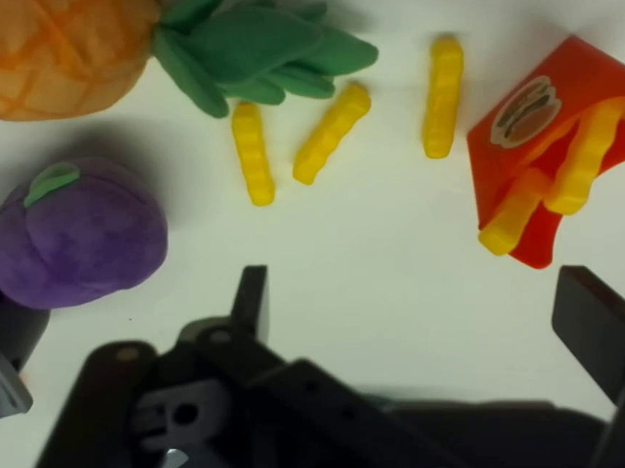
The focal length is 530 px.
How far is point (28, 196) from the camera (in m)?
0.23
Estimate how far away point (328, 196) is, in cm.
27.9
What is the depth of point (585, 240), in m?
0.30
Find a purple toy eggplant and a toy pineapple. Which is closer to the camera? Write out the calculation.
Purple toy eggplant: pixel (76, 241), depth ≈ 22.8 cm
Toy pineapple: pixel (9, 37), depth ≈ 15.3 cm
Compare the depths: 15.3 < 22.8
Answer: toy pineapple
